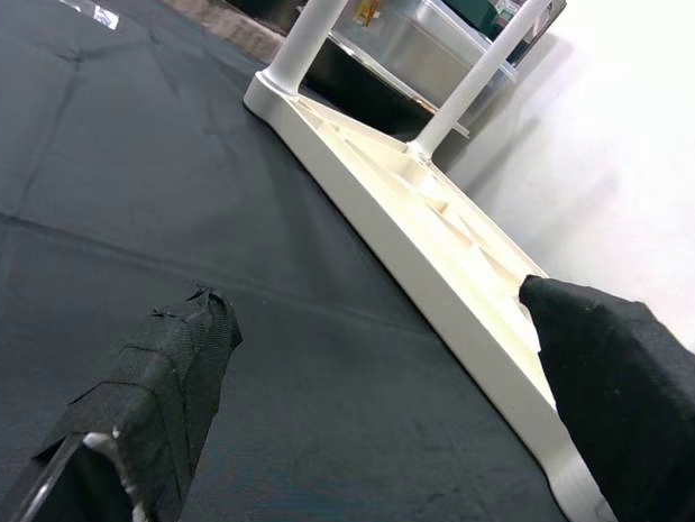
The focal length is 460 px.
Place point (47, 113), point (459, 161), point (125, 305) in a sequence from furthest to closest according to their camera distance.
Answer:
point (459, 161) > point (47, 113) > point (125, 305)

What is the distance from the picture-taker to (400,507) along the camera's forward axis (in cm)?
21.7

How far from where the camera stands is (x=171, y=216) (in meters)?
0.279

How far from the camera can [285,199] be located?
41.1 cm

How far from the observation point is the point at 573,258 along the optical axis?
744 mm

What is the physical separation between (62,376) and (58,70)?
26.5 centimetres

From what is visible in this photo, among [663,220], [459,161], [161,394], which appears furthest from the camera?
[459,161]

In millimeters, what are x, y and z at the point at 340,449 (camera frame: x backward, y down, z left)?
(-222, 93, 4)

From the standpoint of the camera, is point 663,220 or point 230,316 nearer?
point 230,316

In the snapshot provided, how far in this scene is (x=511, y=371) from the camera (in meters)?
0.350

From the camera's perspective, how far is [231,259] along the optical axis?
0.286 m

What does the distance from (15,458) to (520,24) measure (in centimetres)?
80.5

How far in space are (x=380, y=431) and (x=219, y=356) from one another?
18.4 cm

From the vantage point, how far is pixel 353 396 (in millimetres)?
258

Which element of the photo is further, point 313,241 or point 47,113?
point 313,241

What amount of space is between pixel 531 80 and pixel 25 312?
3.168 feet

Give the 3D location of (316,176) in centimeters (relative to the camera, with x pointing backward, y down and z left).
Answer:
(-48.7, -9.0, 3.4)

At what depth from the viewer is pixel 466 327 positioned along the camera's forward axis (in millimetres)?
374

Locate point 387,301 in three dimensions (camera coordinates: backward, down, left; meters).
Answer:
(-0.383, 0.035, -0.033)

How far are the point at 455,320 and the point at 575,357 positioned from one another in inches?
11.95

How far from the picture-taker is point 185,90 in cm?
45.4

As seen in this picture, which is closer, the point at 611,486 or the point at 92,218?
the point at 611,486

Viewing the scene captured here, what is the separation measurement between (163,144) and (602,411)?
1.126 feet
